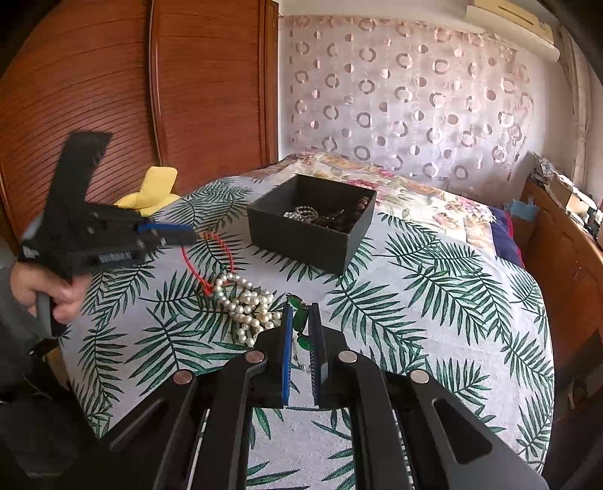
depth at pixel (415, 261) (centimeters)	27.5
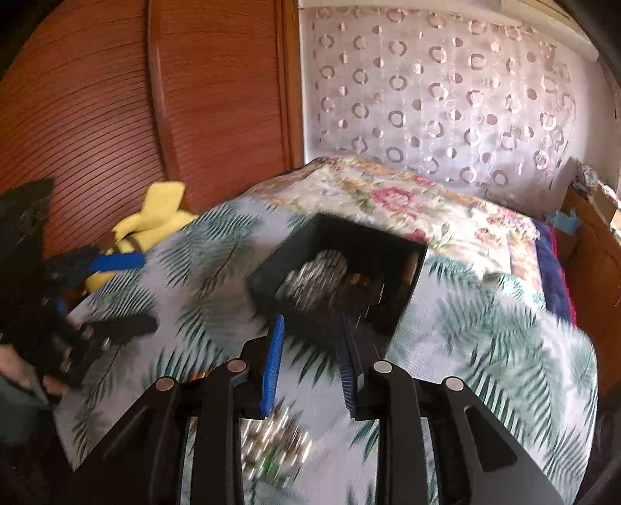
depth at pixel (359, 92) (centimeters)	162.2
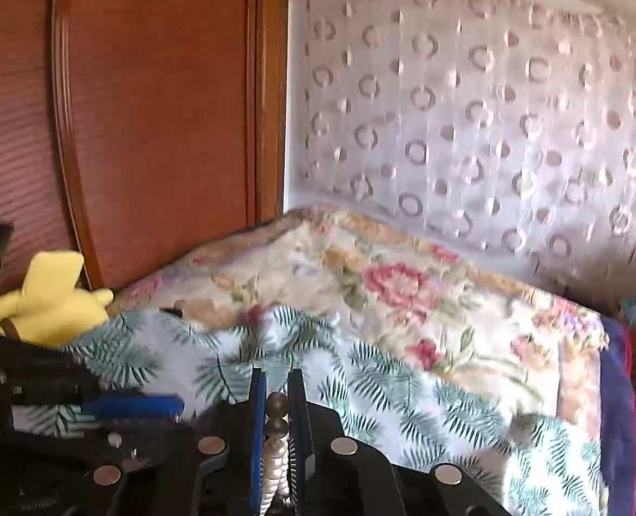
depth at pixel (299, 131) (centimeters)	216.2
